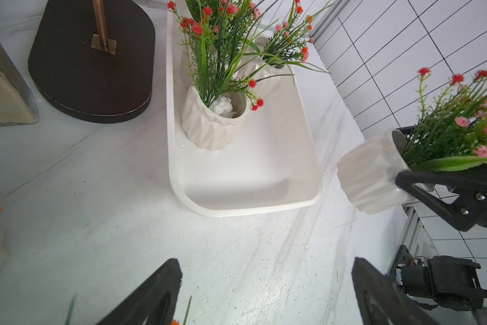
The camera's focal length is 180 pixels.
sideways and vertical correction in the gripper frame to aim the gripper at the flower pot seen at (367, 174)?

134 mm right, 28 mm down

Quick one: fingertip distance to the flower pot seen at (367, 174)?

194 mm

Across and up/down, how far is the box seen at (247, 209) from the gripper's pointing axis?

17 mm left, 63 mm down

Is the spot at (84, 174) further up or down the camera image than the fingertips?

up

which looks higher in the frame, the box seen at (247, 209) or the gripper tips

the box seen at (247, 209)

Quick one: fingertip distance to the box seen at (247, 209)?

133 mm

